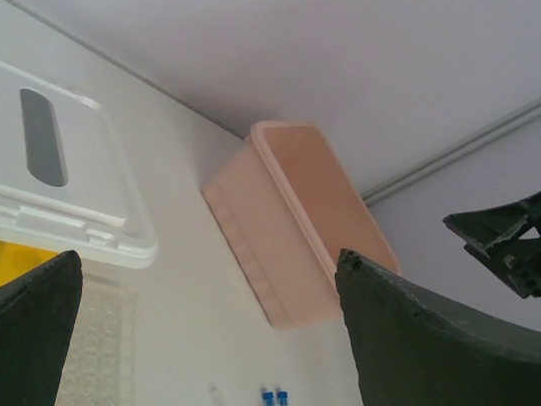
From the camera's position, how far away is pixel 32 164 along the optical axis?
346 millimetres

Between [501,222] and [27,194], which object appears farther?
[501,222]

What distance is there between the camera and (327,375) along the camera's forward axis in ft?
2.231

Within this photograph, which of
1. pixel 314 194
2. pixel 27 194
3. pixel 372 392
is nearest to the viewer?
pixel 372 392

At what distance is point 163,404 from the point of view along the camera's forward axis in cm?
43.5

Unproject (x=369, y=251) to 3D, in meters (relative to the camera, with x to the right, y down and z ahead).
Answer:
(0.156, 0.078, 0.721)

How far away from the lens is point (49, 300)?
0.362ft

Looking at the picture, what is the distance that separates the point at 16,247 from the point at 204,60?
1.575ft

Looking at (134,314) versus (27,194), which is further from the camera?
(134,314)

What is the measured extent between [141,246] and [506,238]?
366mm

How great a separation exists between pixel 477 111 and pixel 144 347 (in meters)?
0.804

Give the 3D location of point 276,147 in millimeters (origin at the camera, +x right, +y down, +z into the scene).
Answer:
(6, -87, 687)

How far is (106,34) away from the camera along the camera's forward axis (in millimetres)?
615

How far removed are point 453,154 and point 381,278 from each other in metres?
0.982

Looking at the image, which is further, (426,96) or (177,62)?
(426,96)

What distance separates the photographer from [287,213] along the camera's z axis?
0.564m

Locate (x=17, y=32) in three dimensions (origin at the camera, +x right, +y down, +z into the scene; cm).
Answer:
(-32.2, -21.9, 51.1)

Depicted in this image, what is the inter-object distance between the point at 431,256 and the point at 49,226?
2.820ft

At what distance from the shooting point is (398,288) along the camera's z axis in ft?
0.355

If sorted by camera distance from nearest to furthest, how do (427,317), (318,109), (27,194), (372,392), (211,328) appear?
1. (427,317)
2. (372,392)
3. (27,194)
4. (211,328)
5. (318,109)

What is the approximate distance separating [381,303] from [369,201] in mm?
1036

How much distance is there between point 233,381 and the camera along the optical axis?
52.6cm

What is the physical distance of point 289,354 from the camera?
24.91 inches
